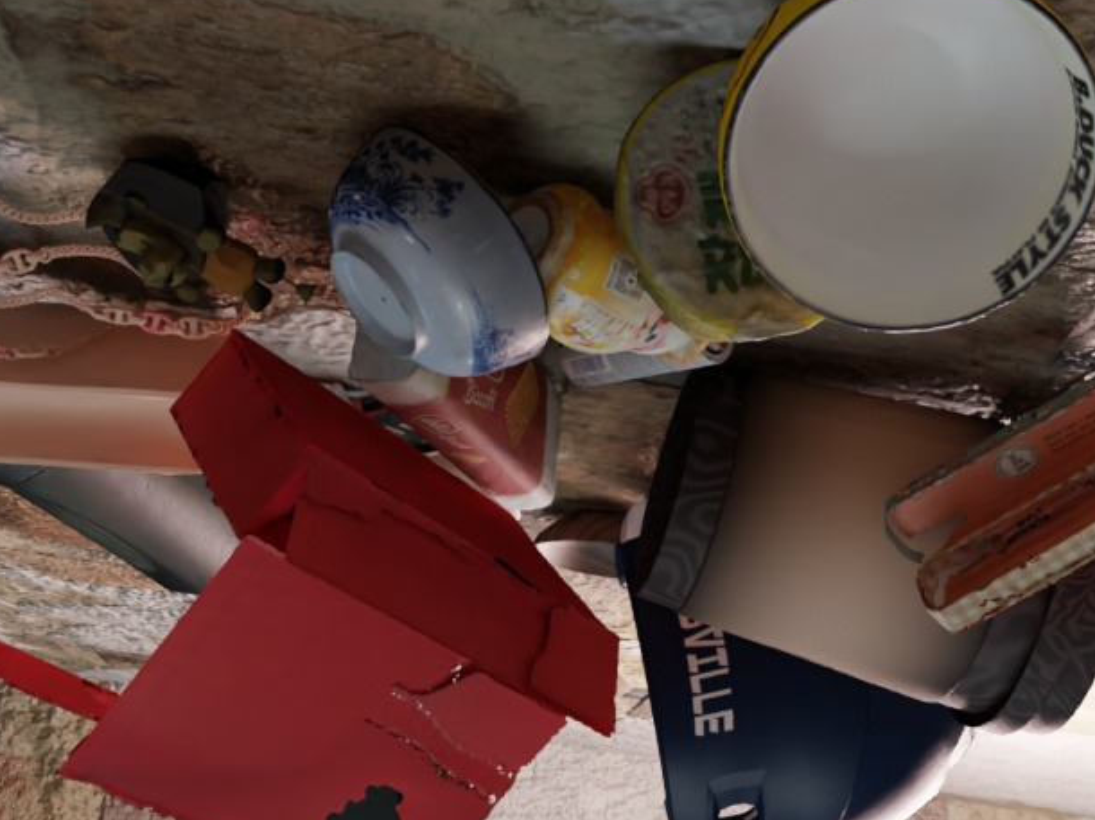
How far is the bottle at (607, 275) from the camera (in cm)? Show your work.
Opposite edges: (535, 189), (680, 362)
Actual size ≈ 9.8 cm
Size in pixels = √((680 - 535)² + (362 - 189)²) = 226 px
Focal length ≈ 1650 px
Distance from the camera = focal length × actual size / size in pixels = 1650 × 9.8 / 226 = 71.5 cm
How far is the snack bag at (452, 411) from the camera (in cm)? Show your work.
Opposite edges: (359, 326), (555, 493)
Actual size ≈ 13.2 cm
Size in pixels = √((555 - 359)² + (493 - 326)²) = 257 px
Distance from the camera = focal length × actual size / size in pixels = 1650 × 13.2 / 257 = 84.7 cm
